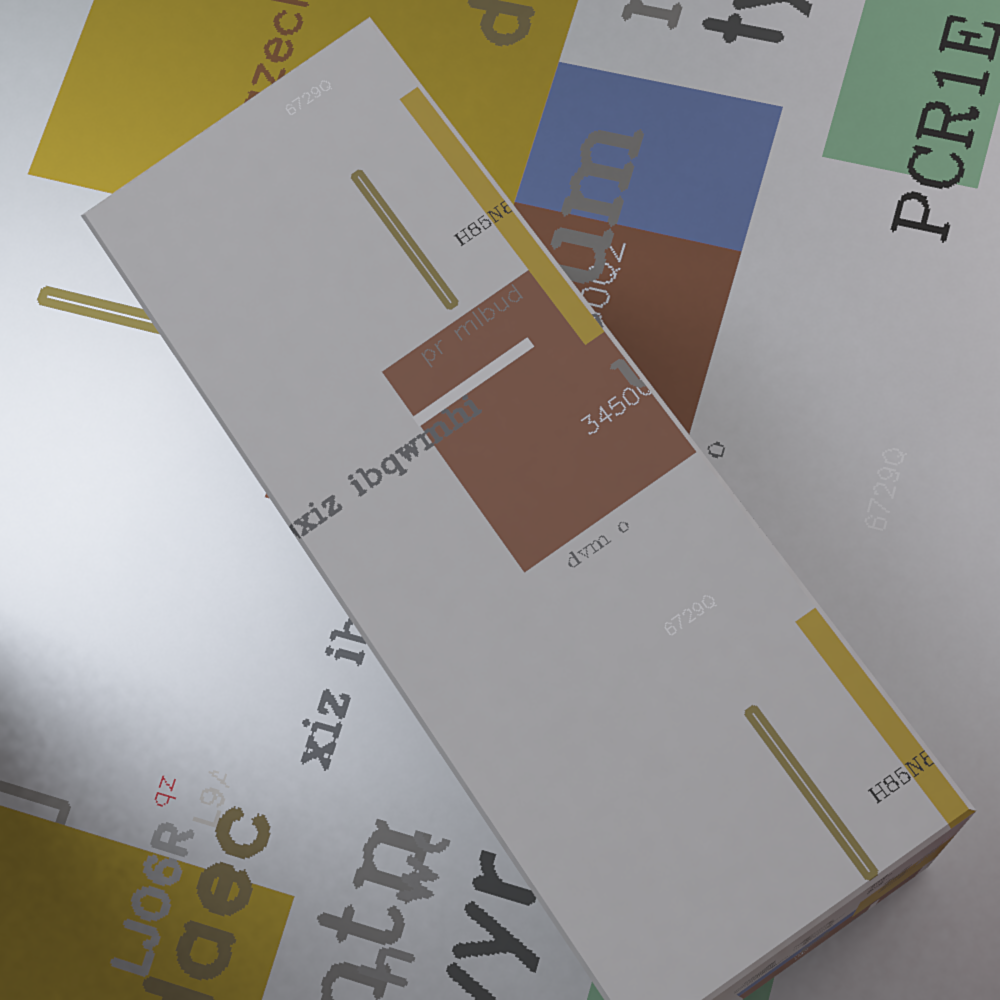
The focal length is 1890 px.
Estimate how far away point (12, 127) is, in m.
0.450
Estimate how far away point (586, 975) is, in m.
0.378
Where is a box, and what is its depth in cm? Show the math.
Position in the image: (527, 536)
Endpoints: (365, 640), (676, 418)
Size in pixels = sqrt((676 - 365)^2 + (640 - 418)^2) = 382 px
True size: about 6.0 cm
Distance = focal length * true size / size in pixels = 1890 * 6.0 / 382 = 29.7 cm
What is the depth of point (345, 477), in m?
0.304
